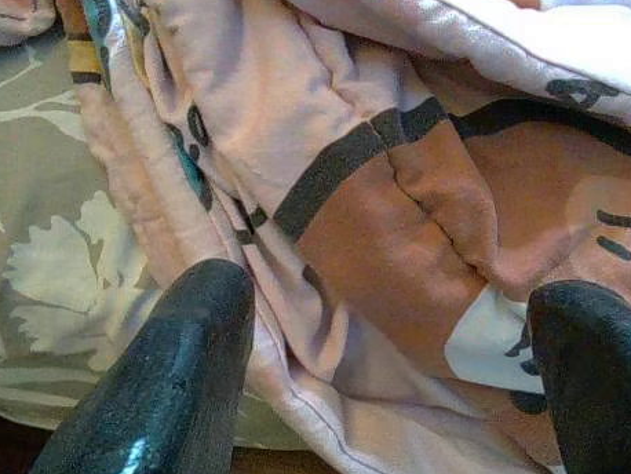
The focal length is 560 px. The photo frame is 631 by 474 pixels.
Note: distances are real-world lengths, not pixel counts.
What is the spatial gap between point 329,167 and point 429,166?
0.097ft

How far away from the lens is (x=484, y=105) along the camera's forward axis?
182 millimetres

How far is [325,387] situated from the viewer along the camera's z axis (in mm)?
179

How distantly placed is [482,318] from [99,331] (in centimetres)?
14.6

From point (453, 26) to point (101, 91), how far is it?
121 mm

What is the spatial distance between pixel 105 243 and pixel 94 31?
75mm

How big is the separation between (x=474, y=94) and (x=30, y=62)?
0.161m

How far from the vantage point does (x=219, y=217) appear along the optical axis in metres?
0.176

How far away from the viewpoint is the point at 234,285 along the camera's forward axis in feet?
0.314

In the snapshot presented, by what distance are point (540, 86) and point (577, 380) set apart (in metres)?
0.100

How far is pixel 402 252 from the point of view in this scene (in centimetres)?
16.4

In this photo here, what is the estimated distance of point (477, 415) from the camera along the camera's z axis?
7.30 inches

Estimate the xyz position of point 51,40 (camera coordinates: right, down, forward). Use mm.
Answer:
(-97, -72, 213)

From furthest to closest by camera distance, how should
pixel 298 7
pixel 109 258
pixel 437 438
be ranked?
pixel 109 258
pixel 437 438
pixel 298 7

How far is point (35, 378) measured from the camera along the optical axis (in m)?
0.266

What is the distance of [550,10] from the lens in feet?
0.593

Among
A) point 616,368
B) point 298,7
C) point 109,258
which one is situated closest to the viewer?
point 616,368

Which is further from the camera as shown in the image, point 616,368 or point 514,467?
point 514,467

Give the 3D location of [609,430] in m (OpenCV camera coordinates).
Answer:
(0.039, 0.026, 0.070)

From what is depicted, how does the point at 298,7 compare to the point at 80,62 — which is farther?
the point at 80,62

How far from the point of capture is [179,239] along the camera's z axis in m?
0.180

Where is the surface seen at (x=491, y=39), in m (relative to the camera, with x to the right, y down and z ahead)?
(0.047, -0.053, 0.148)
